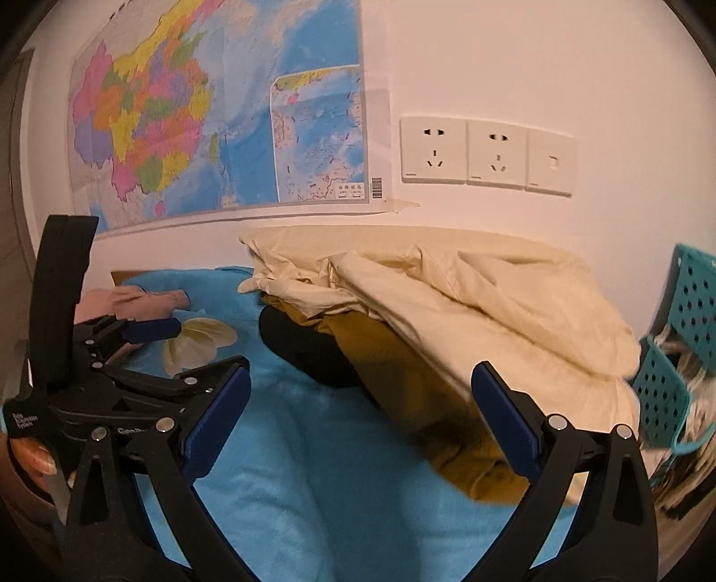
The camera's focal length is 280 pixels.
The surface at (x=462, y=65) lies at a distance from the wall map @ (x=215, y=126) of about 32.9 centimetres.
Between the wall map @ (x=215, y=126) and the surface at (x=419, y=153), the nearer to the camera turns out to be the surface at (x=419, y=153).
Of the surface at (x=333, y=426) and the surface at (x=192, y=424), the one farther from the camera is the surface at (x=333, y=426).
When the surface at (x=544, y=182) and the surface at (x=192, y=329) are compared by distance to the camera, the closer is the surface at (x=544, y=182).
